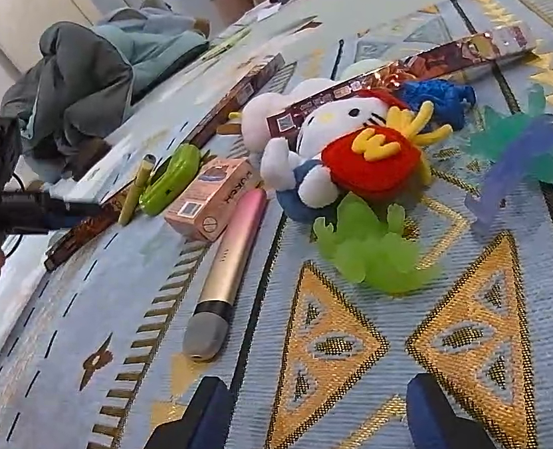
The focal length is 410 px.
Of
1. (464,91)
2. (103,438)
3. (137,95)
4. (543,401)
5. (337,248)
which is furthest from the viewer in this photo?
(137,95)

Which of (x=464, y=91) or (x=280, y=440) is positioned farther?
(x=464, y=91)

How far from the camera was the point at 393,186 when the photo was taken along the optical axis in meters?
0.154

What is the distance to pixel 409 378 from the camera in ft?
0.372

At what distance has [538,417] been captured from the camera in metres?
0.080

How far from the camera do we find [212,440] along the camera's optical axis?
88mm

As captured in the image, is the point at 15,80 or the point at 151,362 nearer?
the point at 151,362

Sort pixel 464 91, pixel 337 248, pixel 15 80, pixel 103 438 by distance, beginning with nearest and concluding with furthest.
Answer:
1. pixel 337 248
2. pixel 103 438
3. pixel 464 91
4. pixel 15 80

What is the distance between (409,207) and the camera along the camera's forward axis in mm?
169

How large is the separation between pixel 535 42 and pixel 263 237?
219mm

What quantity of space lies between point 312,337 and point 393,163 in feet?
0.244

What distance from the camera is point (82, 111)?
37.63 inches

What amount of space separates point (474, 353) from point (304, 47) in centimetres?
46.8

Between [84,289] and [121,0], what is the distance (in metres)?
3.933

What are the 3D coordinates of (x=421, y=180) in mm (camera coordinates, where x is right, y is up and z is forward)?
(62, 20, 169)

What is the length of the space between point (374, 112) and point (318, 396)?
0.129 meters

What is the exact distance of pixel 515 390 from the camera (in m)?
0.090

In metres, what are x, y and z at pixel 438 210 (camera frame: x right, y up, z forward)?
(0.065, 0.007, 0.158)

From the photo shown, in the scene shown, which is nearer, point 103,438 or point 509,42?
point 103,438

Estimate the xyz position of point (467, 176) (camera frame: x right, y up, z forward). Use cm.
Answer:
(8.1, 2.3, 16.3)

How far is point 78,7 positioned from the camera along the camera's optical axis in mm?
2784

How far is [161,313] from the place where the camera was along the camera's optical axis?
0.732ft

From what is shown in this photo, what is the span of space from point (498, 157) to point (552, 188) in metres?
0.025
